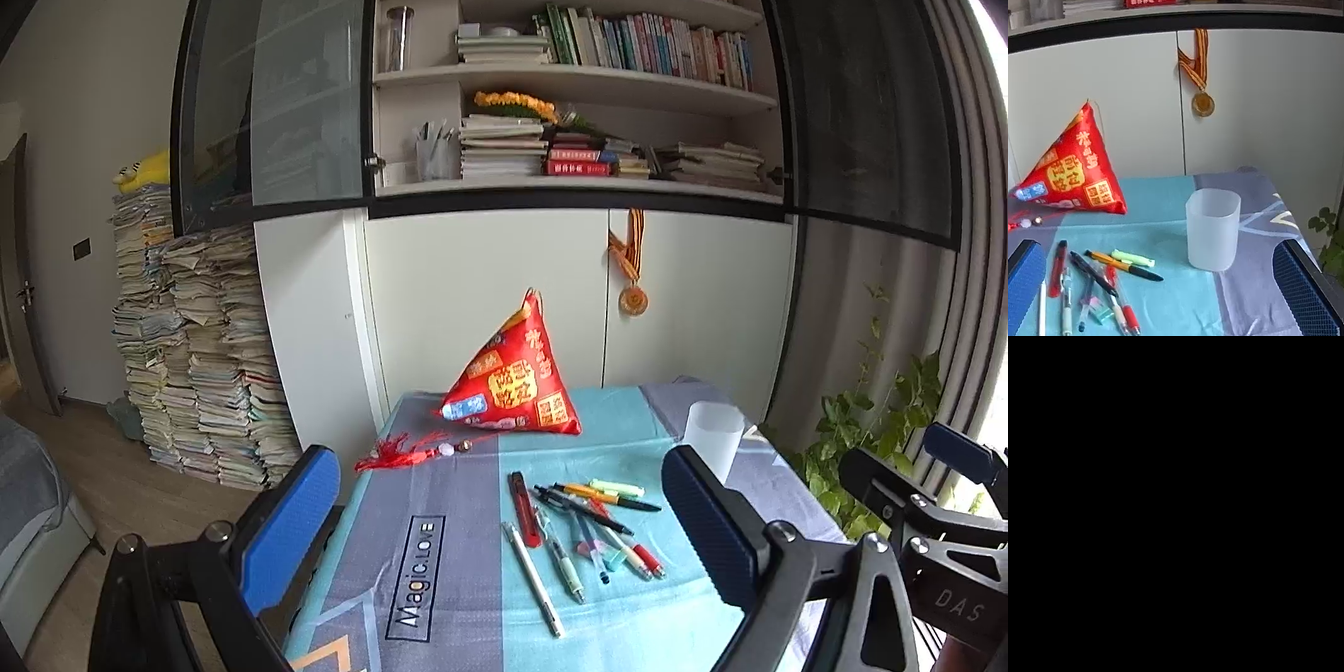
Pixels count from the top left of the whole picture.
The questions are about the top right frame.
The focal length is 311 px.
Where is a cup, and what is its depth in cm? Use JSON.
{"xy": [1212, 230], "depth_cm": 37.1}
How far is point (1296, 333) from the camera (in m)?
0.283
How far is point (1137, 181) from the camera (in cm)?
66.3
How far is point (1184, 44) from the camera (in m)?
0.752
